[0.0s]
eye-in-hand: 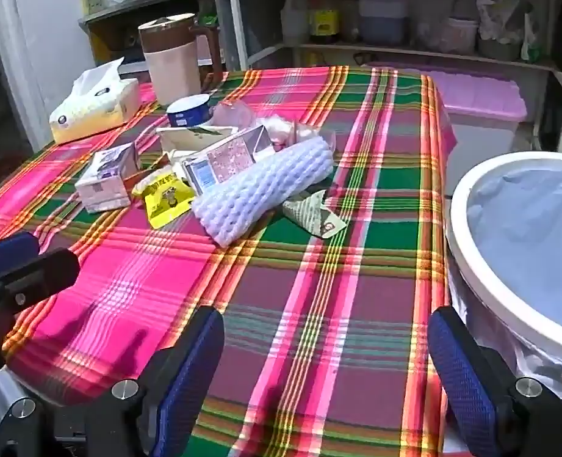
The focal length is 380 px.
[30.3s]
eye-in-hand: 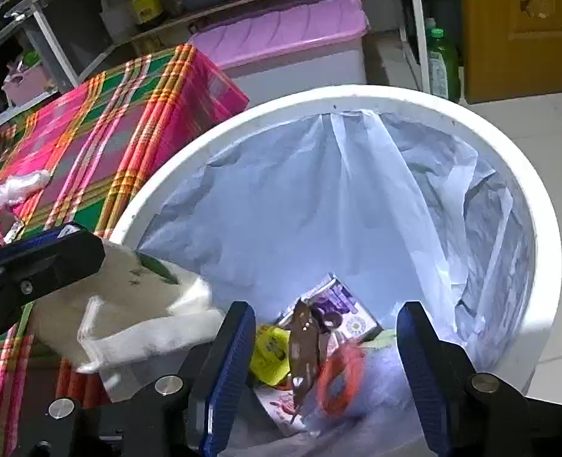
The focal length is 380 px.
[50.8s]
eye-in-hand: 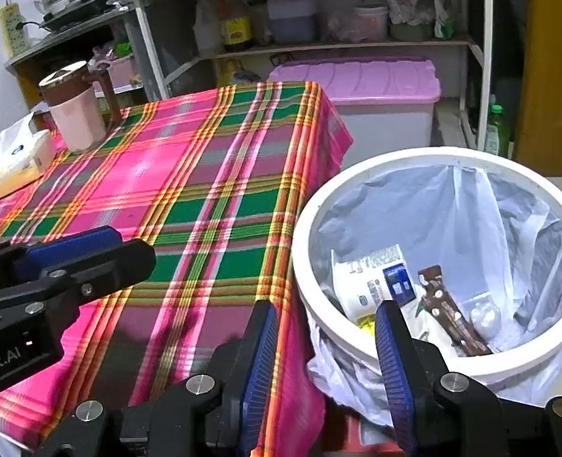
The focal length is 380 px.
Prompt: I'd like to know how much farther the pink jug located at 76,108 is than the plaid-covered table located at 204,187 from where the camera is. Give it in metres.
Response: How much farther the pink jug located at 76,108 is than the plaid-covered table located at 204,187 from the camera: 0.114 m.

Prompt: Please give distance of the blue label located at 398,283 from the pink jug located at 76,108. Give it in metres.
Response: The segment joining the blue label located at 398,283 and the pink jug located at 76,108 has a length of 0.523 m.

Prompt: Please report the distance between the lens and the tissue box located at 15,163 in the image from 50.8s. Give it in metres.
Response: The distance from the camera to the tissue box located at 15,163 in the image from 50.8s is 0.484 m.

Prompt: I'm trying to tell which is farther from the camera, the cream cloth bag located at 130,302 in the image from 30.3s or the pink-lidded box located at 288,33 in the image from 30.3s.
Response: Between the cream cloth bag located at 130,302 in the image from 30.3s and the pink-lidded box located at 288,33 in the image from 30.3s, the object deeper in the scene is the pink-lidded box.

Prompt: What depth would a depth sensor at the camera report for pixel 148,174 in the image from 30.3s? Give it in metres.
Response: From the look of it, pixel 148,174 in the image from 30.3s is 0.289 m from the camera.

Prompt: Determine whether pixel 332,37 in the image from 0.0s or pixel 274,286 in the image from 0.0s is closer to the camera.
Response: Weighing pixel 332,37 in the image from 0.0s against pixel 274,286 in the image from 0.0s for camera distance, the nearer is pixel 274,286 in the image from 0.0s.

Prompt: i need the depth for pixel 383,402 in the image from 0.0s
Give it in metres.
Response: The distance between the camera and pixel 383,402 in the image from 0.0s comes out to 0.165 m.

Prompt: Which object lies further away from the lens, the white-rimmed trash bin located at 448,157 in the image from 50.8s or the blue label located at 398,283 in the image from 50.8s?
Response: Checking the white-rimmed trash bin located at 448,157 in the image from 50.8s against the blue label located at 398,283 in the image from 50.8s, the farther from the camera turns out to be the white-rimmed trash bin.

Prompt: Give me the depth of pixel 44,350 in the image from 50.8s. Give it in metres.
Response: The depth of pixel 44,350 in the image from 50.8s is 0.096 m.

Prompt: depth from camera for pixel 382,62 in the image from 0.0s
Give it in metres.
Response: The distance from the camera to pixel 382,62 in the image from 0.0s is 1.208 m.

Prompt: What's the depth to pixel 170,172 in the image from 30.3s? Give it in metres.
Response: Pixel 170,172 in the image from 30.3s lies at roughly 0.245 m from the camera.

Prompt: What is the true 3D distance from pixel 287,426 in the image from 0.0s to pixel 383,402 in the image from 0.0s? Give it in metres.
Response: The distance of pixel 287,426 in the image from 0.0s from pixel 383,402 in the image from 0.0s is about 0.048 m.

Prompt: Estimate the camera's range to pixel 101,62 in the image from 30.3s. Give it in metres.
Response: Pixel 101,62 in the image from 30.3s appears at a camera distance of 1.113 m.

